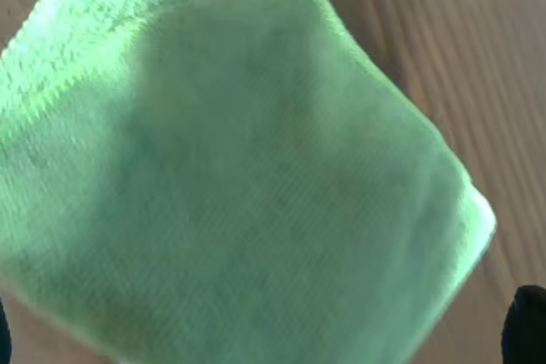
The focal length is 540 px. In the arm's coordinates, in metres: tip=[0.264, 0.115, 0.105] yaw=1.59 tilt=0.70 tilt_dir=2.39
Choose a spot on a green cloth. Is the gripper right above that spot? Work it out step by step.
Green cloth: at (187, 172)
Where the gripper would land: (149, 262)
Error right in the image ≈ 0.012 m
Error up in the image ≈ 0.022 m
Image right, in the arm's axes = (cos(yaw), sin(yaw)) = (cos(1.59), sin(1.59)) = (-0.019, 1.000)
Image up, in the arm's axes = (-sin(yaw), cos(yaw)) = (-1.000, -0.019)
Move = error right × image right + error up × image up = 0.012 × (-0.019, 1.000) + 0.022 × (-1.000, -0.019) = (-0.022, 0.012) m
Target = tip + move = (0.264, 0.115) + (-0.022, 0.012) = (0.242, 0.127) m
Distance to move = √((-0.022)² + 0.012²) = 0.025 m
Lined up (within 0.02 m)? 0.025 ≥ 0.02, so no
